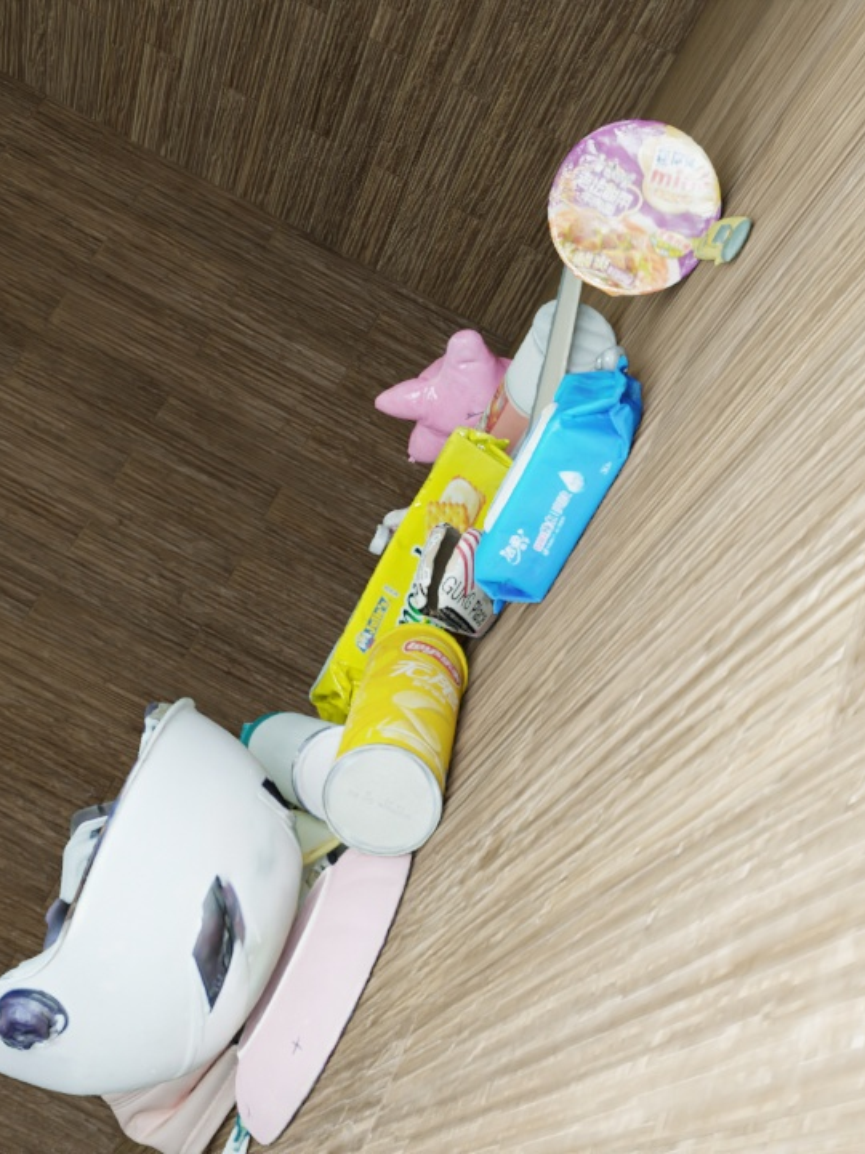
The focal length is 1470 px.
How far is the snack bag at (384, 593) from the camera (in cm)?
112.3
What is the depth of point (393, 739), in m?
0.881
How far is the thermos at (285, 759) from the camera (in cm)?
109.9
